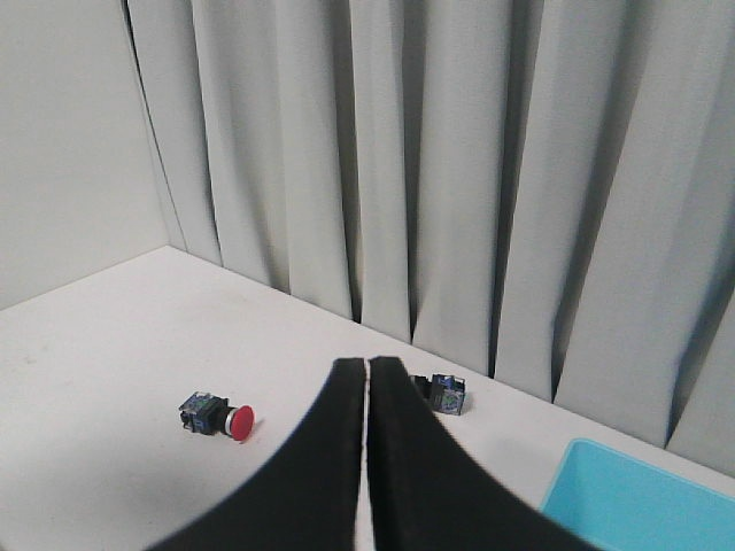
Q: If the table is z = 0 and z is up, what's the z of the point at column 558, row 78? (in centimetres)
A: approx. 37.8 cm
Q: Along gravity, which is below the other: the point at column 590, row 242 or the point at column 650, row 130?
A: the point at column 590, row 242
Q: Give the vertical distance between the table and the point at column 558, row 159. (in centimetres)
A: approx. 30.3 cm
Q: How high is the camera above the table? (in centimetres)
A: approx. 47.6 cm
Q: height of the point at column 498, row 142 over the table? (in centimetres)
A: approx. 30.5 cm
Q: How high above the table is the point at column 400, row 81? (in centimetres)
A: approx. 35.3 cm
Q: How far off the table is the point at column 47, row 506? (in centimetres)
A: approx. 0.0 cm
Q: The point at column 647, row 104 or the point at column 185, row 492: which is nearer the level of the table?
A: the point at column 185, row 492
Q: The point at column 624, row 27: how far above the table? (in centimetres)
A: approx. 42.1 cm
